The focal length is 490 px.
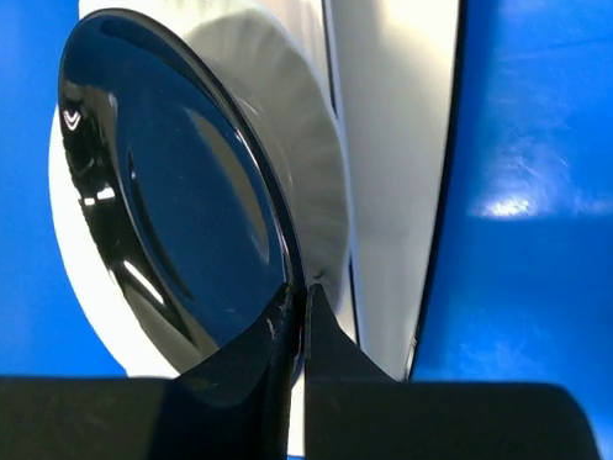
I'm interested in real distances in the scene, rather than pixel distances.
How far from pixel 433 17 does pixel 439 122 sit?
38 millimetres

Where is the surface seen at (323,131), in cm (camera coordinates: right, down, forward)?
(0.6, -3.5, 17.4)

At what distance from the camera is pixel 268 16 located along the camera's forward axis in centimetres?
17.7

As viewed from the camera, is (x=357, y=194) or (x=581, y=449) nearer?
(x=581, y=449)

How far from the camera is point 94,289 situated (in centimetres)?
25.1

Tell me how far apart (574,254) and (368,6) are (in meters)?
0.124

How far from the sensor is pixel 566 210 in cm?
18.0

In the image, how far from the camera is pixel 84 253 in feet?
0.827

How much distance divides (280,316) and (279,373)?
31mm

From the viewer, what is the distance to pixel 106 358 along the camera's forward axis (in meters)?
0.314

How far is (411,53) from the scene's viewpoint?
7.17 inches

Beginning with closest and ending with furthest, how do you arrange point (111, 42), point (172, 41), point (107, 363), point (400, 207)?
1. point (172, 41)
2. point (111, 42)
3. point (400, 207)
4. point (107, 363)

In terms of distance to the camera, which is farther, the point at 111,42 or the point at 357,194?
the point at 357,194

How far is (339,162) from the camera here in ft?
0.567

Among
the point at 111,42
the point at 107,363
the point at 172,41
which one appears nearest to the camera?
the point at 172,41

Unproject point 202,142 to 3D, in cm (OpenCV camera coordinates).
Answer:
(-3.6, -3.1, 17.2)

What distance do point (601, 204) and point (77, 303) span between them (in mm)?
286

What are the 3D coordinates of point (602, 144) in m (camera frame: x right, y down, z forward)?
(0.107, -0.031, 0.170)

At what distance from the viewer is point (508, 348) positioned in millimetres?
198

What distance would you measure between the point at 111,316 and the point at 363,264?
135mm

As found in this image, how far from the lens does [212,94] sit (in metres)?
0.148

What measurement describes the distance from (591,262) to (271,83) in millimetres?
137
